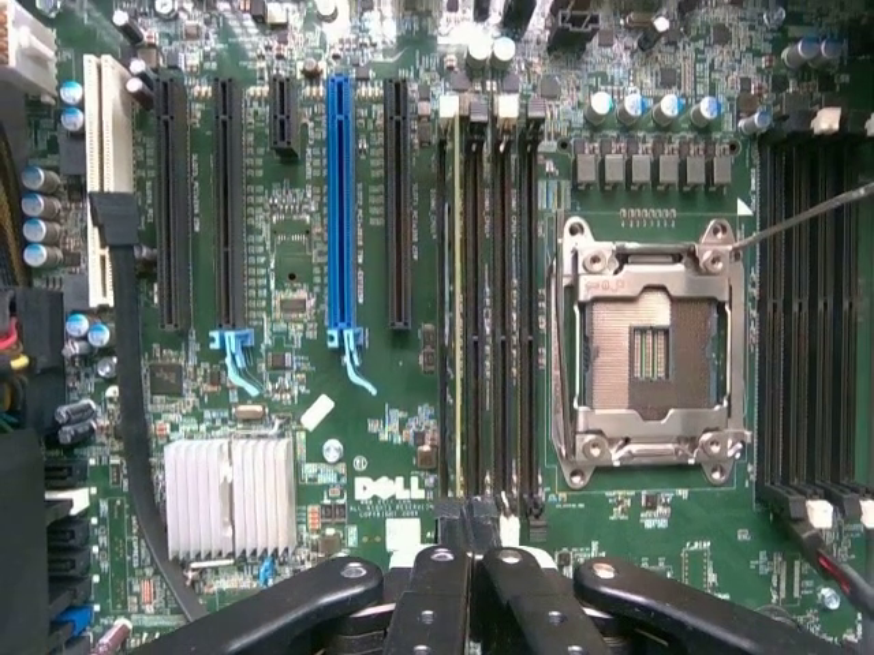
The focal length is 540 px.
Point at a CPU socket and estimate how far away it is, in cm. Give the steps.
Position in the image: (647, 337)
Endpoints: (647, 245), (651, 466)
Apparent size = √((651 − 647)² + (466 − 245)²) = 221 px
True size ≈ 8.4 cm
Distance = focal length × true size / apparent size = 540 × 8.4 / 221 = 20.5 cm
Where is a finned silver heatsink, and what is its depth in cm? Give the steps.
Position in the image: (228, 485)
Endpoints: (167, 500), (294, 495)
Apparent size = √((294 − 167)² + (500 − 495)²) = 127 px
True size ≈ 4.4 cm
Distance = focal length × true size / apparent size = 540 × 4.4 / 127 = 18.7 cm
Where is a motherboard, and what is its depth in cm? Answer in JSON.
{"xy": [441, 265], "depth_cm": 20.1}
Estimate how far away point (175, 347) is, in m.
0.199
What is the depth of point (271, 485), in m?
0.194
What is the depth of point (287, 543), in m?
0.196
